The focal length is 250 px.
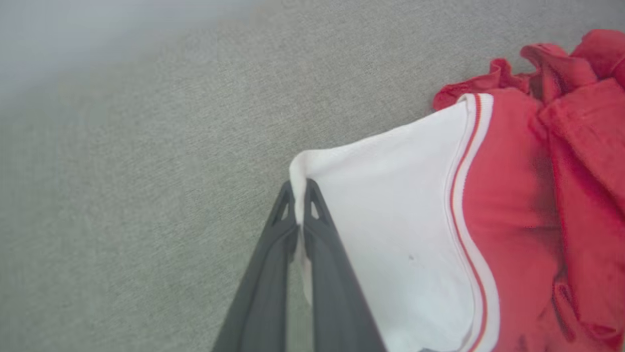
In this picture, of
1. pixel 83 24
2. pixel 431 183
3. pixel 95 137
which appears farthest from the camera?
pixel 83 24

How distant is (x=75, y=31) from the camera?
11.94 inches

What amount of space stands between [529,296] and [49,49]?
57.3cm

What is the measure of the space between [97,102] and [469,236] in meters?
0.310

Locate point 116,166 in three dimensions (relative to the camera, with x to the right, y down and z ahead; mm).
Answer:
(-154, -7, 186)

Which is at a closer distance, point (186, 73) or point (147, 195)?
point (147, 195)

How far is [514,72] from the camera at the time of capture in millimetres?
200

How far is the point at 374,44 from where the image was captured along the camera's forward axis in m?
0.211

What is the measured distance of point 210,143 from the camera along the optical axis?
7.41 inches

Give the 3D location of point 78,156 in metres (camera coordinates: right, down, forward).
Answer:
(-0.192, -0.016, 0.191)

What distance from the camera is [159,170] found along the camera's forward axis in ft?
0.603

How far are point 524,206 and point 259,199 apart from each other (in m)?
0.173

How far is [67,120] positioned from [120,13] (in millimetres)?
207

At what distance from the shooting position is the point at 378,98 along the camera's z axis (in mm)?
195

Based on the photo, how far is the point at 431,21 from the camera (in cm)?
21.8

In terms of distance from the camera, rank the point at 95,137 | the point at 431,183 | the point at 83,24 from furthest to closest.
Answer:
the point at 83,24 → the point at 95,137 → the point at 431,183

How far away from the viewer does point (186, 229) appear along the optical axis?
17.1 cm

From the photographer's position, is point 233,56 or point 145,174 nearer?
point 145,174

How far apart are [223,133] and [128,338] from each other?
153 mm

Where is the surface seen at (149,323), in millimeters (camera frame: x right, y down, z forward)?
(-106, 96, 156)

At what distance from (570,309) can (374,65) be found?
0.209m

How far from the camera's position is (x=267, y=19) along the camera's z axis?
228 mm
